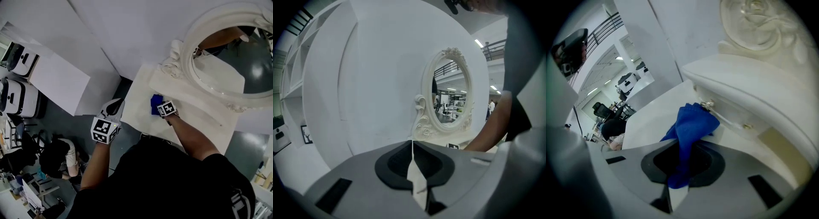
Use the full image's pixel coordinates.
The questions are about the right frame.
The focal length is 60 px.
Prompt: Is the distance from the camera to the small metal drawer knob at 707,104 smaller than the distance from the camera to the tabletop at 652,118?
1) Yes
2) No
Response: 1

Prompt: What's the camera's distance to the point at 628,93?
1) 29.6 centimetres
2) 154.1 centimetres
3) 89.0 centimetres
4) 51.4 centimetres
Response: 2

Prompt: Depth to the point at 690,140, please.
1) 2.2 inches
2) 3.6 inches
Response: 2

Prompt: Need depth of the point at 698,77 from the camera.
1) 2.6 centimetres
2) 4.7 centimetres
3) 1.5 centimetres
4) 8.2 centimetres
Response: 4

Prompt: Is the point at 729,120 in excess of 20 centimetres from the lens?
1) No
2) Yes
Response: 1

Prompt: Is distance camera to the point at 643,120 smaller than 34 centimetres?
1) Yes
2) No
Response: 1

